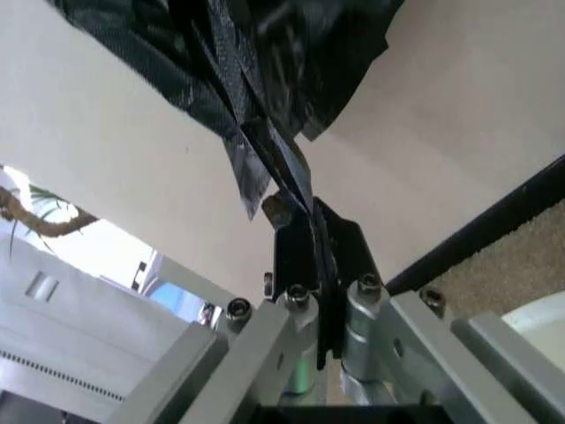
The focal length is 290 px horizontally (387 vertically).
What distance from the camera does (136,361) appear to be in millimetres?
1180

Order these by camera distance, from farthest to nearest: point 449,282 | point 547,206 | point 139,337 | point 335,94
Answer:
point 139,337 → point 449,282 → point 547,206 → point 335,94

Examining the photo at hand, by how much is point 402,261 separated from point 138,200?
538mm

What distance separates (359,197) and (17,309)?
126.6cm

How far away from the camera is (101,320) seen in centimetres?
116.2

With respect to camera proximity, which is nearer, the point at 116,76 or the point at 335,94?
the point at 335,94

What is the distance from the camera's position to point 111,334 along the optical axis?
1.165 m

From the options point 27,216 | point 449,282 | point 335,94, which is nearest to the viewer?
point 335,94

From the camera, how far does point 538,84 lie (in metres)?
0.333

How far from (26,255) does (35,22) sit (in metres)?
0.991

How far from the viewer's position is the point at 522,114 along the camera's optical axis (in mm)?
355

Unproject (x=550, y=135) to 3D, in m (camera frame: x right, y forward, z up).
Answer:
(0.350, 0.365, 0.077)

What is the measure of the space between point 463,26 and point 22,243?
4.792ft

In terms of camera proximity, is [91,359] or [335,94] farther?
[91,359]

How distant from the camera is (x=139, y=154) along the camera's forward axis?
512mm

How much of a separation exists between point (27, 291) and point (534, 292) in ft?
4.849

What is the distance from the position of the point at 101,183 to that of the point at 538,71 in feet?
2.316

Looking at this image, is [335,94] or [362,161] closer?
[335,94]

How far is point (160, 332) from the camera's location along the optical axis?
124.7 centimetres

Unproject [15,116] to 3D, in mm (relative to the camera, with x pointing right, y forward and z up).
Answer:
(-468, 504, 131)

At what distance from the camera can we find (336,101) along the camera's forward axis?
290mm

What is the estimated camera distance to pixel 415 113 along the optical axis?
380 millimetres

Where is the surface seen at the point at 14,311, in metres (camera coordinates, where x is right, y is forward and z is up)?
(-0.969, 1.040, -0.265)
